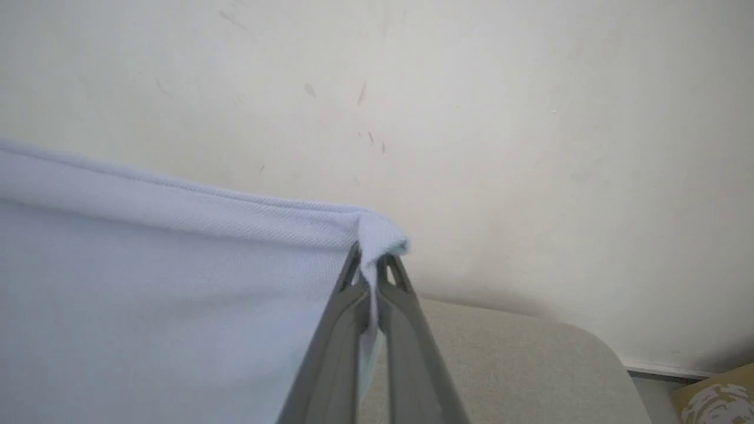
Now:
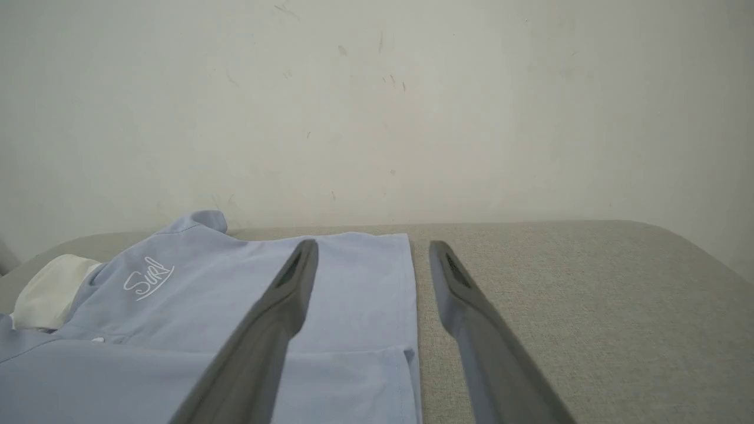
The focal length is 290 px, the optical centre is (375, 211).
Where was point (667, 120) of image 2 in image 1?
[668, 237]
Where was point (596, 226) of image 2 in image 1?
[545, 348]
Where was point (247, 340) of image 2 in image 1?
on the gripper
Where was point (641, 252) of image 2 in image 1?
[575, 405]
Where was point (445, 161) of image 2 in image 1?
[413, 220]
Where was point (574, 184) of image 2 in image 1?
[545, 266]
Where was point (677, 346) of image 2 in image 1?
out of view
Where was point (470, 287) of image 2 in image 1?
on the gripper
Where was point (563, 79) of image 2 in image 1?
[572, 177]
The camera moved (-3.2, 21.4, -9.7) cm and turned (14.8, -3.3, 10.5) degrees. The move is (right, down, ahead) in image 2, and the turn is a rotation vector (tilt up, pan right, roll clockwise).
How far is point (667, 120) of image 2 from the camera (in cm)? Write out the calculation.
In image 1: (668, 237)
Lens distortion: too large to triangulate
Estimated depth ≈ 47.1 cm
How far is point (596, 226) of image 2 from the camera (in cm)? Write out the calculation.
In image 1: (545, 348)
Lens distortion: small
Without the rotation = (545, 348) rotated by (-14.8, 3.3, -10.5) degrees = (635, 418)
Disparity in y = 418 - 226 = 192 px
Pixels from centre = 418 - 211 = 207 px
Depth = (focal length · move down - pixels from centre · move ahead) / disparity = (290 · 21.4 - 207 · (-9.7)) / 192 = (6206 - (-2007.9)) / 192 = 8213.9 / 192 = 42.8 cm
